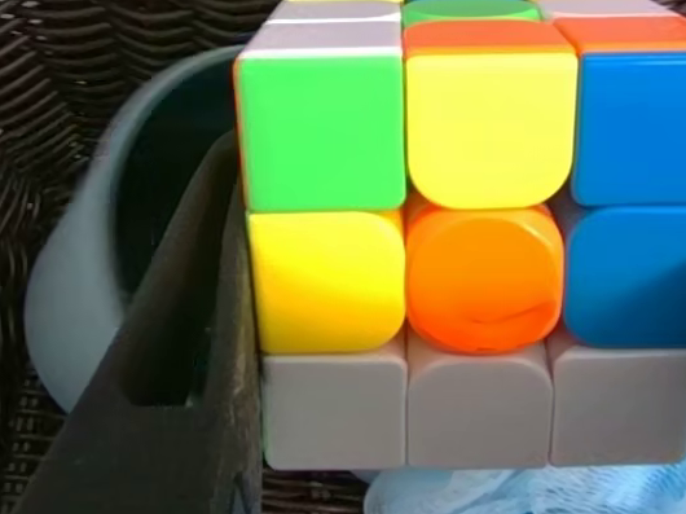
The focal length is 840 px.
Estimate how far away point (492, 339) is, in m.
0.100
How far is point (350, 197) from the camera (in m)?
0.094
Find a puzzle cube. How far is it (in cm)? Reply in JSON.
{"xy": [488, 66], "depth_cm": 8.9}
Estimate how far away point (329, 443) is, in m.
0.104
